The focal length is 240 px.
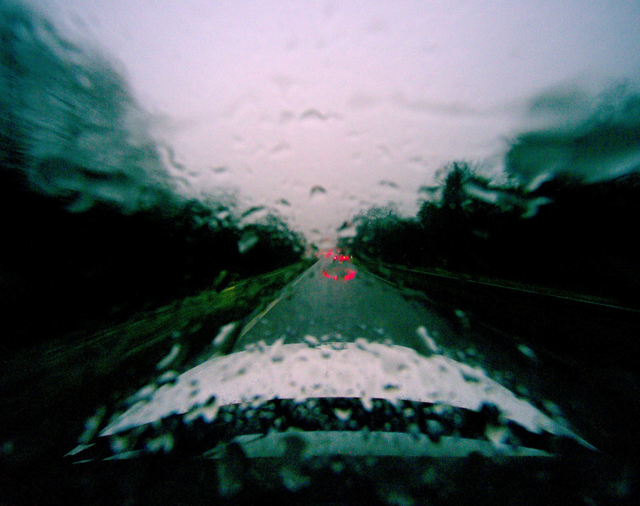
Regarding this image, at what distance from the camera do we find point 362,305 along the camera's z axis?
23.0 feet

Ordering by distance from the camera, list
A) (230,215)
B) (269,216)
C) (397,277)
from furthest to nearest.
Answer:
(269,216) > (230,215) > (397,277)

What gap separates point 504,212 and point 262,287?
63.9 feet

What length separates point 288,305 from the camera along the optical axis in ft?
23.2

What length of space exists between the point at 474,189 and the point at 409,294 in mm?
14204

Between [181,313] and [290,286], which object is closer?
[181,313]

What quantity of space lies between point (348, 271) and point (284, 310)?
22779 mm

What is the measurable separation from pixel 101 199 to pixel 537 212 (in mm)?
25181

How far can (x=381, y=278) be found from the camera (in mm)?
14854

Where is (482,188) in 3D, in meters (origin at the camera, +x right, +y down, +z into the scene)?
(12.05, -4.74, 18.23)

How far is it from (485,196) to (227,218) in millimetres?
21142

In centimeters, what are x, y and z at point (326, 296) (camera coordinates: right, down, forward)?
(7, 157, 841)

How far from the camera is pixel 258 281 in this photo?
45.4 feet

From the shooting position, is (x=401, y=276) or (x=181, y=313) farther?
(x=401, y=276)

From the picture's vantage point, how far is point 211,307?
6379mm

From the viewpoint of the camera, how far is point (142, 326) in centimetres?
534

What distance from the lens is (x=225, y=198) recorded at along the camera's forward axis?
19.9m

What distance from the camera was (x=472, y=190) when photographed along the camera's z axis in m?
18.3

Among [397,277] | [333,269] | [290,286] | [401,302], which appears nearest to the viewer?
[401,302]

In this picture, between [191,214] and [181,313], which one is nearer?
[181,313]

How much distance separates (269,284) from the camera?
39.9 ft

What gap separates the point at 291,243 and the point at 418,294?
141 feet

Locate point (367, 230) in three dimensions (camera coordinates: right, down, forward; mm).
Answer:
(12023, -5788, 66722)
